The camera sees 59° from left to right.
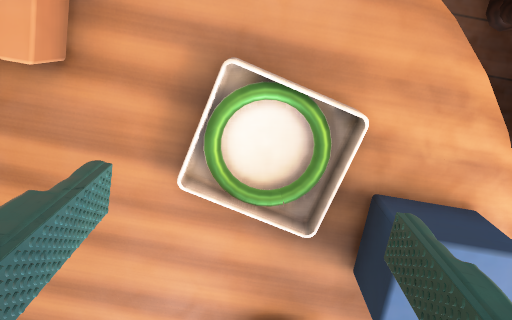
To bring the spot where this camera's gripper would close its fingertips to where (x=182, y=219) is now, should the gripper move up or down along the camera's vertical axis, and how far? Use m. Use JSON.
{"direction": "down", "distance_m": 0.026}

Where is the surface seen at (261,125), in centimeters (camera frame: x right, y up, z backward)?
(0.4, 2.7, -35.7)

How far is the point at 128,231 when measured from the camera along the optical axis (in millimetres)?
384

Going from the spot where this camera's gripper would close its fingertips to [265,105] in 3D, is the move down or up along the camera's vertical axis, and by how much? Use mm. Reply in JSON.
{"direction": "up", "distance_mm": 66}

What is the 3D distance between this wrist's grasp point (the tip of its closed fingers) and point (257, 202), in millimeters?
152

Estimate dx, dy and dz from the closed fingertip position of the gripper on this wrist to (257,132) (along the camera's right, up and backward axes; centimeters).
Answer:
(0.3, 4.5, -15.1)

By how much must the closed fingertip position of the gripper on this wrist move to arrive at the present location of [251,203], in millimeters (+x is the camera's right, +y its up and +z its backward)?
(-2, -11, -153)

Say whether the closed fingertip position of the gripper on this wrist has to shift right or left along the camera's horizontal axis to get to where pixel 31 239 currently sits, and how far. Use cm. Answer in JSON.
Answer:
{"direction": "left", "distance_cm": 6.2}

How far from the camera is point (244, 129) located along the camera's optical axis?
1.174 feet

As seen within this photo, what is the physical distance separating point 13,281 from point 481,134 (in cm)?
34.7

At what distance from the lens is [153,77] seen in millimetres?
350

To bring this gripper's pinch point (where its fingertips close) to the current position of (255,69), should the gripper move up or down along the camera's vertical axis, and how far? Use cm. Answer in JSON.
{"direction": "up", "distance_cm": 8.7}

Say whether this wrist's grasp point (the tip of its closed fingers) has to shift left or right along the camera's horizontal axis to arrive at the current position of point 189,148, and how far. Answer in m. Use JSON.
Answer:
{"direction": "left", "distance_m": 0.047}

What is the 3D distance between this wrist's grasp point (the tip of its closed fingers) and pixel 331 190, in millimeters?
152

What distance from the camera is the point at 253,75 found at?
1.138ft

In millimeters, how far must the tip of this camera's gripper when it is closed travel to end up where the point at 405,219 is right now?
68

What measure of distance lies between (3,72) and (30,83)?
0.070ft

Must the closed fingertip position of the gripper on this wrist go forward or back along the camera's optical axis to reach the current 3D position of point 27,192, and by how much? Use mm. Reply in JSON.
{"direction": "back", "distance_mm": 53}

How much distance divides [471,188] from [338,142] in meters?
0.119

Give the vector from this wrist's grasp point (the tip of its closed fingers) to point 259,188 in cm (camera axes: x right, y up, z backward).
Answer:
(0.5, 0.0, -16.4)
